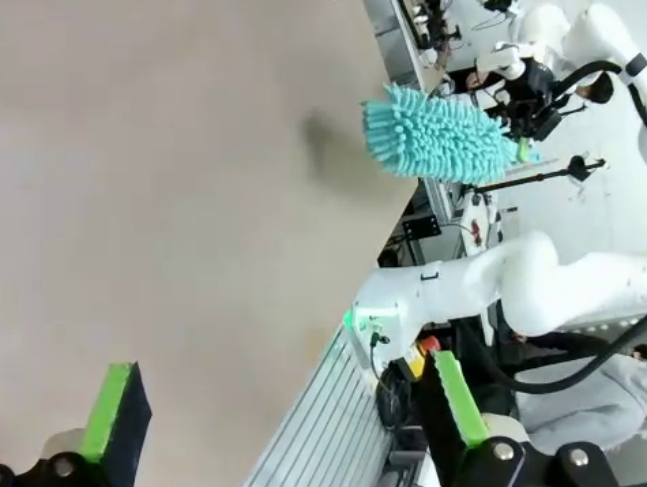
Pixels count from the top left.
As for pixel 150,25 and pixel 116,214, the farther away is pixel 150,25.
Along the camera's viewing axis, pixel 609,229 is 311 cm out.
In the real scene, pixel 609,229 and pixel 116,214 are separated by 355 cm, point to point.
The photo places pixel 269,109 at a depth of 51 cm.
